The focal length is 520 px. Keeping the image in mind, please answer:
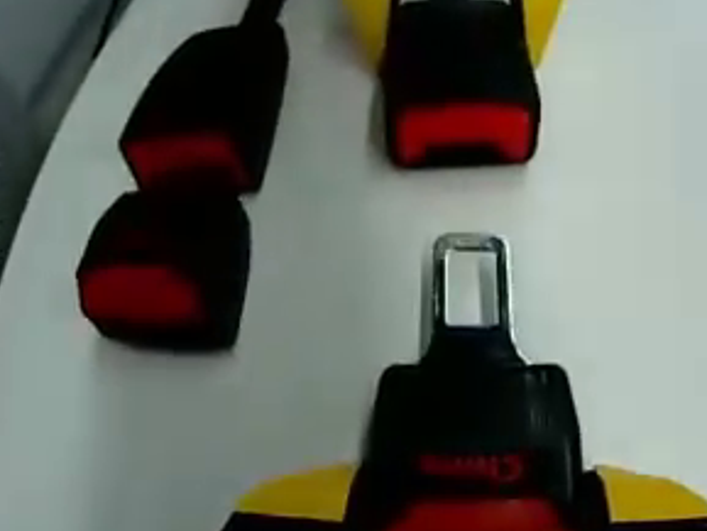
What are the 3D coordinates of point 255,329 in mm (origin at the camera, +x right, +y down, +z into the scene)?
(-32, 21, 166)

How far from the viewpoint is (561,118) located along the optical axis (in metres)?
0.186

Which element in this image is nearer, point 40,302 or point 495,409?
point 495,409

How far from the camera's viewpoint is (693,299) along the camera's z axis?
0.145m

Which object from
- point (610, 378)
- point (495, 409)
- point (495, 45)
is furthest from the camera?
point (495, 45)

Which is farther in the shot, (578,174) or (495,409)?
(578,174)

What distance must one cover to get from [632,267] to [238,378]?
132 mm

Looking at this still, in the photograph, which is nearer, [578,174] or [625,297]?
[625,297]

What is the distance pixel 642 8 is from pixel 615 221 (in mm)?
139

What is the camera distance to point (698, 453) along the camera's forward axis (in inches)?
4.87

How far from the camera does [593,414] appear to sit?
0.447 ft

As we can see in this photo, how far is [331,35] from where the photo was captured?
22.7cm

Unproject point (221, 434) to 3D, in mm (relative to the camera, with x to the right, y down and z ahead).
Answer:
(-42, 52, 152)

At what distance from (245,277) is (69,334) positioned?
8.0 centimetres

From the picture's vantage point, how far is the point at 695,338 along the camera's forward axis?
0.139 meters

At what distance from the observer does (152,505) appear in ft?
0.472

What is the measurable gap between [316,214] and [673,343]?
5.02 inches

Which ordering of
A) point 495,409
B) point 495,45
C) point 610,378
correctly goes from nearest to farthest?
point 495,409 < point 610,378 < point 495,45

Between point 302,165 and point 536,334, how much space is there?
0.104m

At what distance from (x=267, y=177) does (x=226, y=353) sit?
68mm

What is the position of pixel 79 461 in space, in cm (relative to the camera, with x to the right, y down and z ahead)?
(-9.7, 6.7, 15.3)

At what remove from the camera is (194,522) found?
5.52 inches

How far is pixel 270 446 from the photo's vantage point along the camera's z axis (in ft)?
0.486
